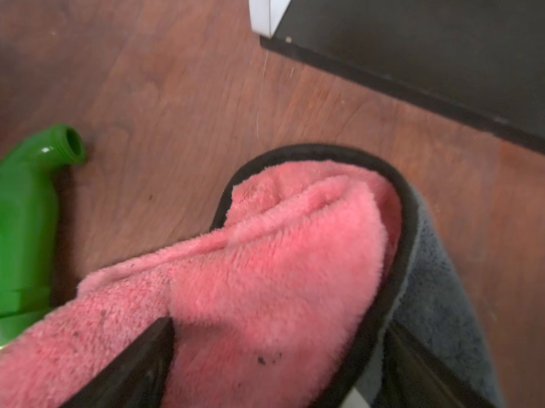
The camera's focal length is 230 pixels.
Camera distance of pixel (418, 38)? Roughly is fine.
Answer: 0.15 m
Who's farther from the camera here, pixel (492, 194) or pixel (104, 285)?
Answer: Pixel (492, 194)
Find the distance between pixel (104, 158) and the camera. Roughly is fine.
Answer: 0.14 m
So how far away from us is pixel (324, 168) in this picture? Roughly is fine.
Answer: 0.12 m
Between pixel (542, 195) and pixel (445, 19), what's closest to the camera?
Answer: Pixel (542, 195)
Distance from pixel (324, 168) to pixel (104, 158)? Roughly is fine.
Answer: 0.13 m
